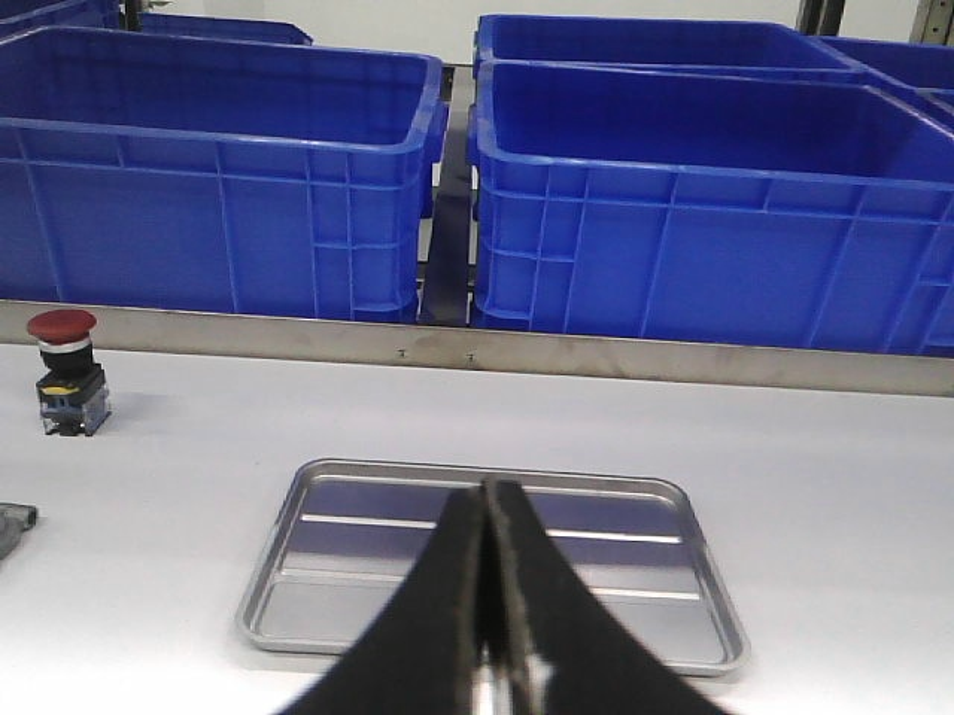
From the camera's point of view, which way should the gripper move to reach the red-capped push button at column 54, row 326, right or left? left
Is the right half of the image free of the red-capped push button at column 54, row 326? yes
